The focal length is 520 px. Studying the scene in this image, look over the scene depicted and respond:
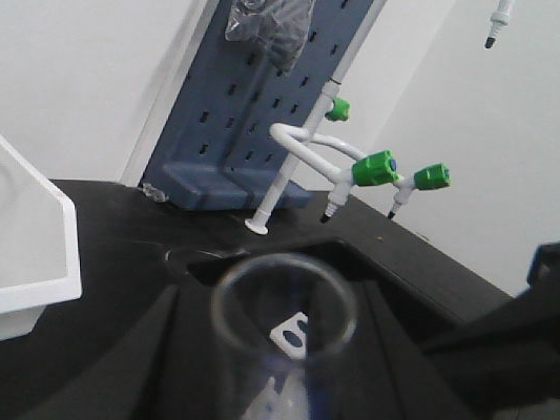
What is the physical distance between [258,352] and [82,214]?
2.047 feet

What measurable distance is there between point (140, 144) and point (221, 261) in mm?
227

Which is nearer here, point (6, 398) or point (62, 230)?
point (6, 398)

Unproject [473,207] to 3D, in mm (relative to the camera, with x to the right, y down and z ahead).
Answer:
(505, -7, 1363)

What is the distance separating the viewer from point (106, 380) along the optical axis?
0.266 feet

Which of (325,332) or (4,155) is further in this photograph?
(4,155)

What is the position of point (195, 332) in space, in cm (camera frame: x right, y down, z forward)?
(-1.7, 2.4, 10.2)

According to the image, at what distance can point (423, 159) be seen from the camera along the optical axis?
1427 millimetres

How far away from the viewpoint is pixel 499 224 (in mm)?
1330

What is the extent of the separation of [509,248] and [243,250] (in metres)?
0.827

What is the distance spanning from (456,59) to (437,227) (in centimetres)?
45.3

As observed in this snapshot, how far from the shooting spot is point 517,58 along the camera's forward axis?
1.290 meters

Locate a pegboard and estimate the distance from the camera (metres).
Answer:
[251, 116], 0.920 metres

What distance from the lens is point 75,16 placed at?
1.953 feet

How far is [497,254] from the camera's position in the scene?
133.7 centimetres

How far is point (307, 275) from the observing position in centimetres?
10.8

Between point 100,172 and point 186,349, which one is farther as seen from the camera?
point 100,172

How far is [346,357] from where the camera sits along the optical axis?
87mm
